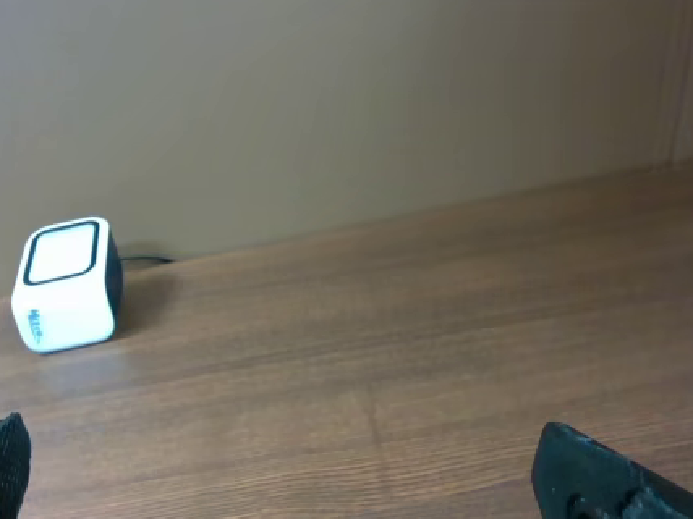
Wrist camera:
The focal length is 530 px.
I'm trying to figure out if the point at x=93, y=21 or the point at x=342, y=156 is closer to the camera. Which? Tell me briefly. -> The point at x=93, y=21 is closest.
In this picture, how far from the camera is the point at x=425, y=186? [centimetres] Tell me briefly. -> Roughly 64.2cm.
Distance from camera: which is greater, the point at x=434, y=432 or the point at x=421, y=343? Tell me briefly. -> The point at x=421, y=343 is deeper.
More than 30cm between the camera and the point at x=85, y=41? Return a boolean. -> true
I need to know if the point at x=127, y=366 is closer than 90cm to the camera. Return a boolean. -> true
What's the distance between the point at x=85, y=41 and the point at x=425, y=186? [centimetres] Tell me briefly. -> I'd say 40.6cm.
